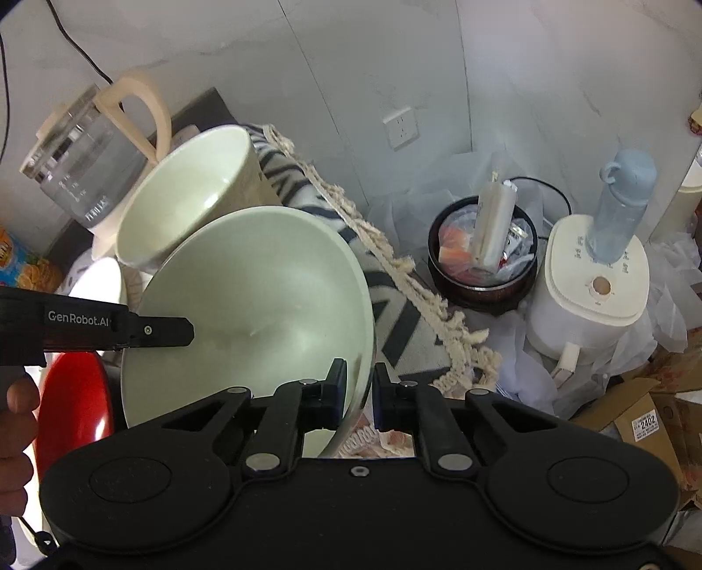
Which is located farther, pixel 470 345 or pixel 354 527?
pixel 470 345

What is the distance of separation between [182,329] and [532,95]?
30.23 inches

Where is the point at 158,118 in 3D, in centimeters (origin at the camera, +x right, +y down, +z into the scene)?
(-25.1, -21.2, 30.9)

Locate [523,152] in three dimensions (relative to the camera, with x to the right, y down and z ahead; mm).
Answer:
(425, -353, 717)

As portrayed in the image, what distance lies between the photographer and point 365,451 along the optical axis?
18.7cm

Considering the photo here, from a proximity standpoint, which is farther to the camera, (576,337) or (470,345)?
(576,337)

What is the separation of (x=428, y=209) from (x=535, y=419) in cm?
74.5

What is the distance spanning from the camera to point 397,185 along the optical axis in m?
0.851

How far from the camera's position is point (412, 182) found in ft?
2.809

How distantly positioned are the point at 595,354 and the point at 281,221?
2.011 ft

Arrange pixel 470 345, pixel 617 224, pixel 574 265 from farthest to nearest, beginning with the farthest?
pixel 574 265, pixel 617 224, pixel 470 345

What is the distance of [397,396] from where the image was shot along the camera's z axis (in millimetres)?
97

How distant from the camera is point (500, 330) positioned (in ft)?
2.022

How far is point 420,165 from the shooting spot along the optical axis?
2.770 feet

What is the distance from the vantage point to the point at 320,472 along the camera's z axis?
5.4 centimetres

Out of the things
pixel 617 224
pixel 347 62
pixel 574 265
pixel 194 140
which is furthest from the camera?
pixel 347 62

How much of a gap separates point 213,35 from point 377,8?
1.035 feet

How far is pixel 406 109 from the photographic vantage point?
683 millimetres

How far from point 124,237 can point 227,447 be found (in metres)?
0.268

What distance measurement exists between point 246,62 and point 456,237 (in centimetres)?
53.2

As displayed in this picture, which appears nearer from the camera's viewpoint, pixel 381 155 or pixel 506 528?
pixel 506 528

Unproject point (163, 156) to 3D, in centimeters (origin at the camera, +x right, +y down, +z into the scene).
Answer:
(-26.0, -17.6, 35.2)

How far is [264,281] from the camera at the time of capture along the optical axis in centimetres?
17.5
